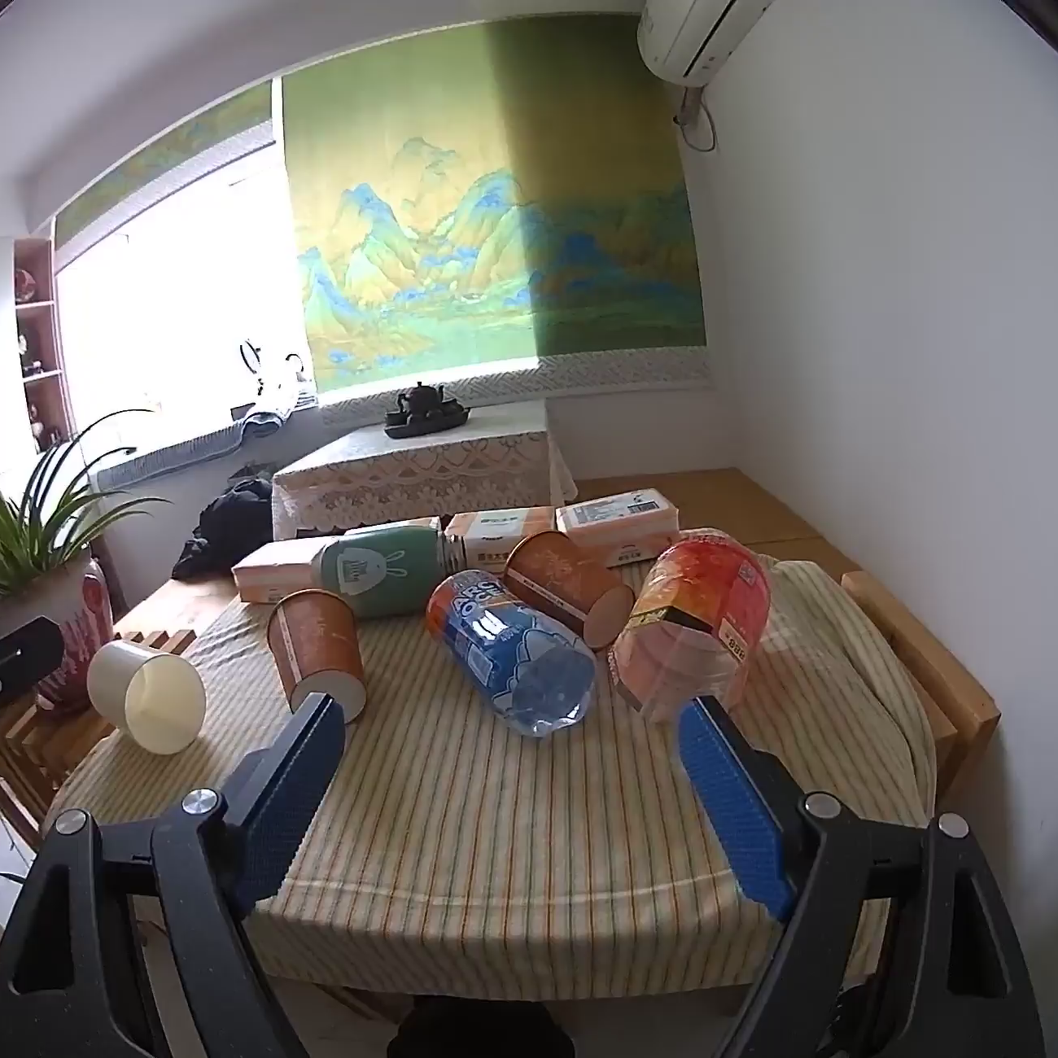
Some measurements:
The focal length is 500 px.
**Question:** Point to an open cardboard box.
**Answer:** Not in frame

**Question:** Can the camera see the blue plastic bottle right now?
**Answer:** Yes

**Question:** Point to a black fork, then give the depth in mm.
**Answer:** Not visible

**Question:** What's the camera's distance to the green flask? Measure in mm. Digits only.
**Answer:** 410

